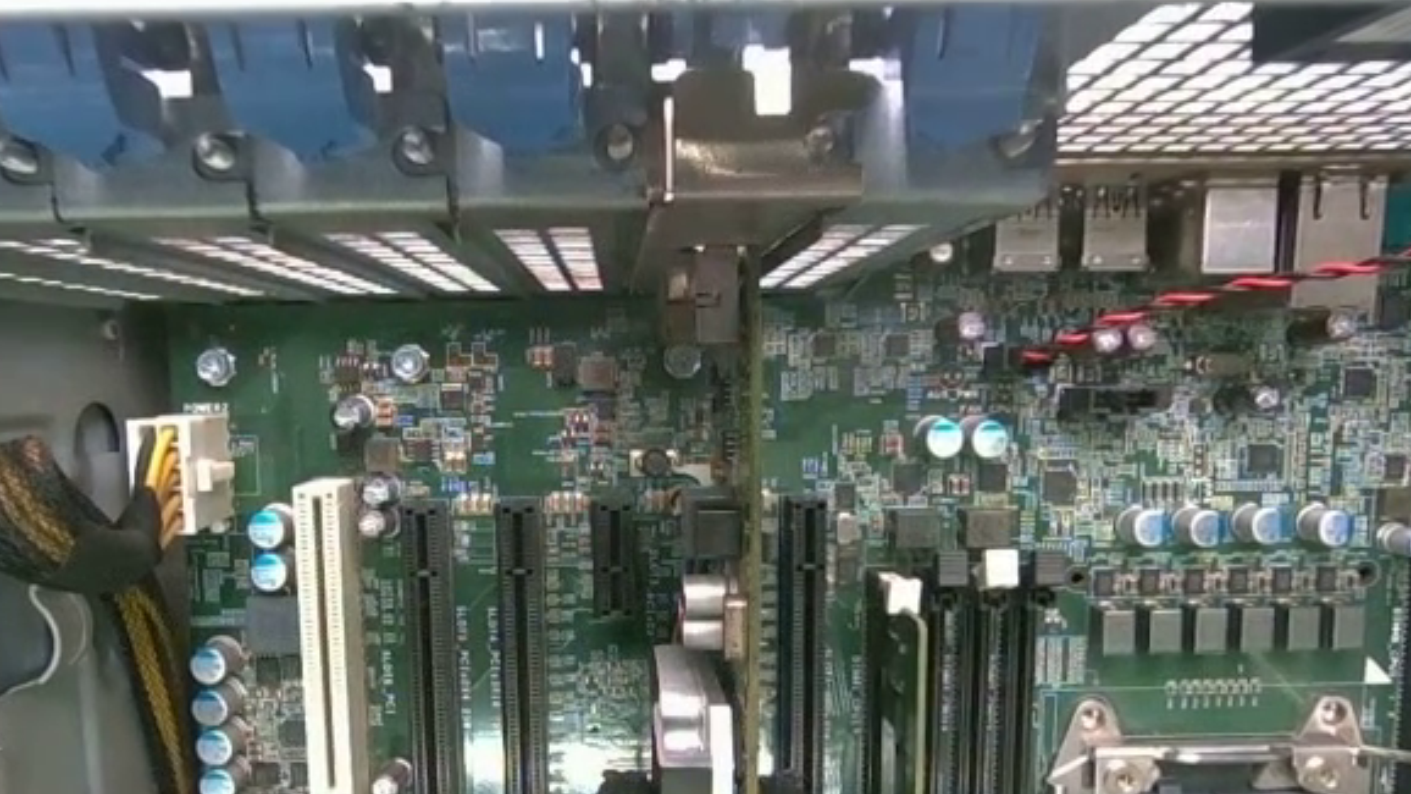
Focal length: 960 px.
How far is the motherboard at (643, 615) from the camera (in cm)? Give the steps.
Real size ≈ 27.6 cm
Opposite edges: (190, 598), (1405, 644)
Size in the image = √((1405 - 190)² + (644 - 598)²) = 1216 px
Distance from the camera = focal length × real size / size in the image = 960 × 27.6 / 1216 = 21.8 cm
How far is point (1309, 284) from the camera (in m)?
0.181
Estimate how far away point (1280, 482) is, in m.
0.214
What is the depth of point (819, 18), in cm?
9.3
